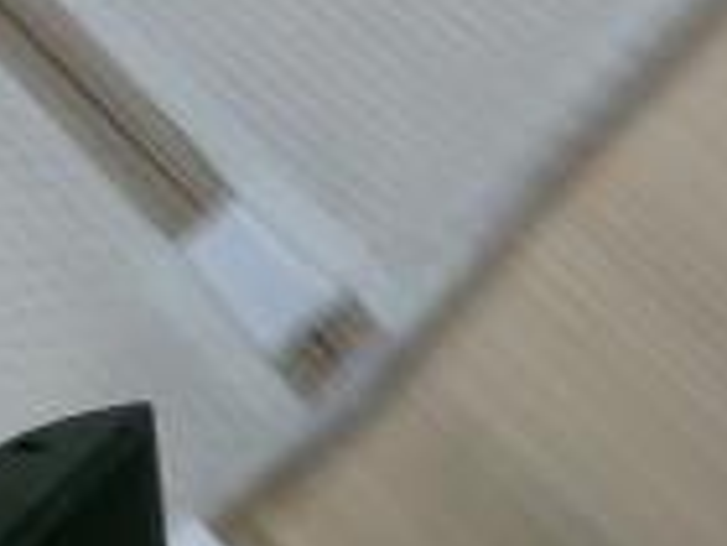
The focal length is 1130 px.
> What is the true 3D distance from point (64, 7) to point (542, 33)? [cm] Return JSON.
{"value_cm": 7.8}
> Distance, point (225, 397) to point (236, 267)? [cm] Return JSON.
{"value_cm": 2.0}
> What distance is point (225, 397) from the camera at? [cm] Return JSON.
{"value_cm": 17.4}
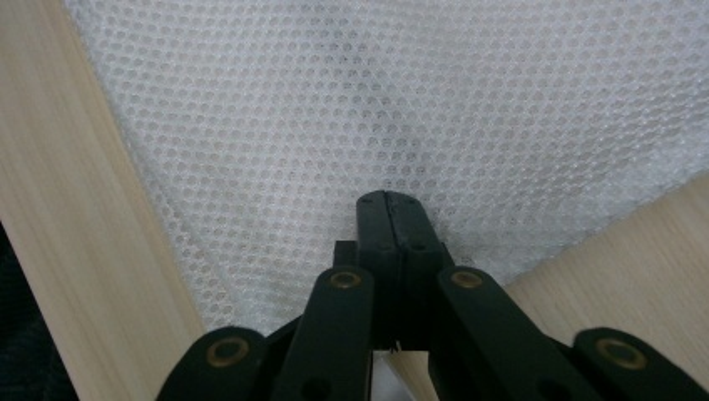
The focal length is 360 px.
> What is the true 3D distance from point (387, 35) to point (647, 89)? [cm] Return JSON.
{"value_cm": 7.9}
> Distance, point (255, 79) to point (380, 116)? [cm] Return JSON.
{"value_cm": 4.4}
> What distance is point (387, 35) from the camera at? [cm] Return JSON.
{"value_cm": 11.7}
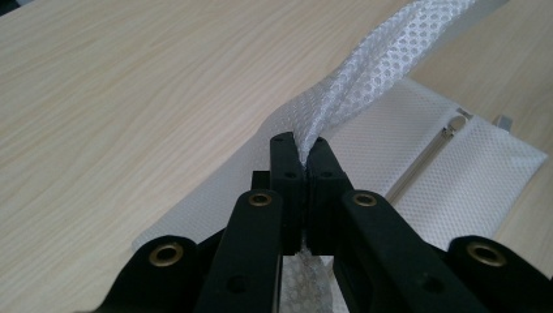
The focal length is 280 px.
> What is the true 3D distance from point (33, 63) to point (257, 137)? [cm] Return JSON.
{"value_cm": 26.5}
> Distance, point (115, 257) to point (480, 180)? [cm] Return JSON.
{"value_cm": 32.1}
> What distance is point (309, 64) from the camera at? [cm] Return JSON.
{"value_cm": 31.4}
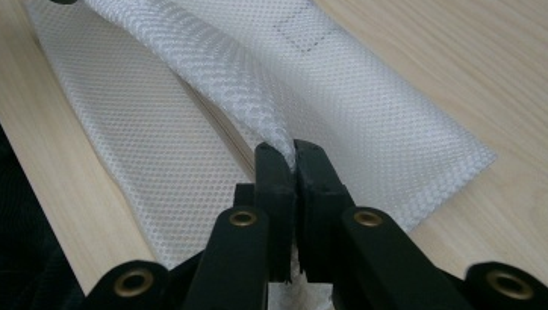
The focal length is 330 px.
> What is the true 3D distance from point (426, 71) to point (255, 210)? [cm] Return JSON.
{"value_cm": 21.6}
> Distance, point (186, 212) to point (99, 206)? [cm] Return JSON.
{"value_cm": 6.0}
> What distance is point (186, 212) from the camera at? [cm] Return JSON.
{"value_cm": 20.5}
